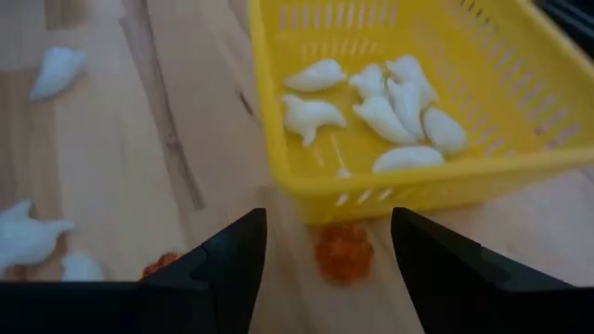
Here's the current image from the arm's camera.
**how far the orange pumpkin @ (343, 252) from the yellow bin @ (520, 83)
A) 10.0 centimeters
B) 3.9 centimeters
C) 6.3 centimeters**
A)

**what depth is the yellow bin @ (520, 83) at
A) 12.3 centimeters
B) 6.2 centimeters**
A)

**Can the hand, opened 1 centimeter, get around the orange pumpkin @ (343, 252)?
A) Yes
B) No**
B)

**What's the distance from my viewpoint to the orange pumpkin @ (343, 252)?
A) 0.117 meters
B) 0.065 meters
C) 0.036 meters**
A)

